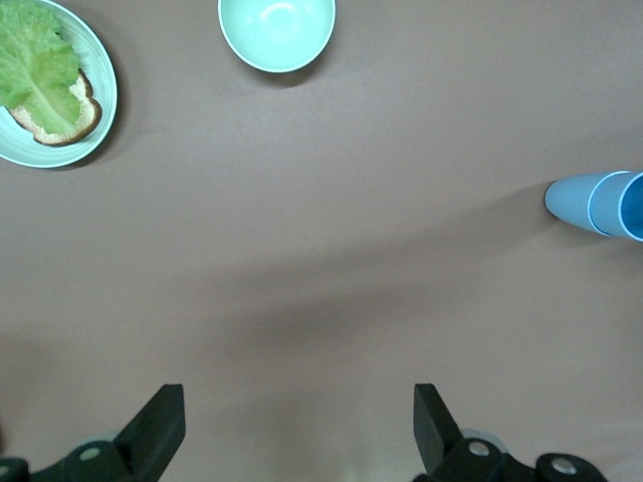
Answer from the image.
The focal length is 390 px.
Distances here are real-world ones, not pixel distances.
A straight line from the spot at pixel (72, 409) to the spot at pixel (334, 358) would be 40.6 centimetres long.
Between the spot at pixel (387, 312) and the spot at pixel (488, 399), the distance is 22.6 centimetres.
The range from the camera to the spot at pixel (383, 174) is 54.3 centimetres.
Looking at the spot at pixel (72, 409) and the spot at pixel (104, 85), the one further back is the spot at pixel (72, 409).
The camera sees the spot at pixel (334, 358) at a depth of 59.3 centimetres.
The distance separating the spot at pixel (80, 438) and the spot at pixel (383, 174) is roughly 61.1 centimetres.
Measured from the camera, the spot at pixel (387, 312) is 58.3 centimetres away.
